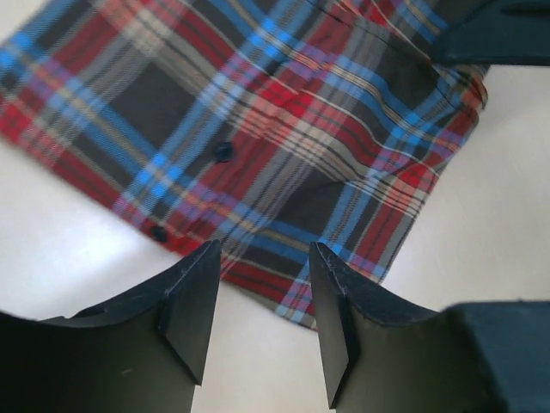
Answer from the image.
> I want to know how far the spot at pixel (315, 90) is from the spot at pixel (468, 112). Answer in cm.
11.6 centimeters
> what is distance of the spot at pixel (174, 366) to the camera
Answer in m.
0.085 meters
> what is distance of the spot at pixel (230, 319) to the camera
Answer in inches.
9.2 inches
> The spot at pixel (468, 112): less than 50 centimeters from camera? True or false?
true
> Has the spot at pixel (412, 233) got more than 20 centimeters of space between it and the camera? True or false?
true
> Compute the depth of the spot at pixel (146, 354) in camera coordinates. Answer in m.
0.068 meters
